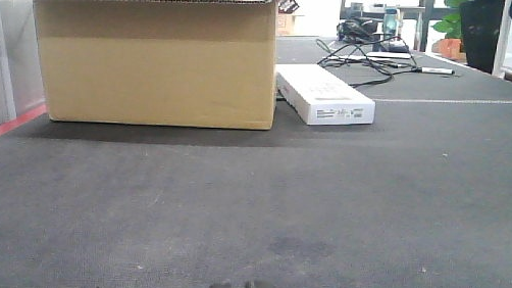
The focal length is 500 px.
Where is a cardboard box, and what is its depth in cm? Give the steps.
Position in the image: (130, 58)
Opposite edges: (39, 57), (274, 63)
Span in the image = sqrt((274 - 39)**2 + (63 - 57)**2) = 235 px
True span ~ 44.9 cm
Depth = focal length * true span / span in the image = 500 * 44.9 / 235 = 95.5 cm
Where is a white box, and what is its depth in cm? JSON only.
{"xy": [320, 97], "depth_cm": 107.3}
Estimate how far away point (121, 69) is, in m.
0.972
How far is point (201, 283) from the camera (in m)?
0.469
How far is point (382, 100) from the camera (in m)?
1.278
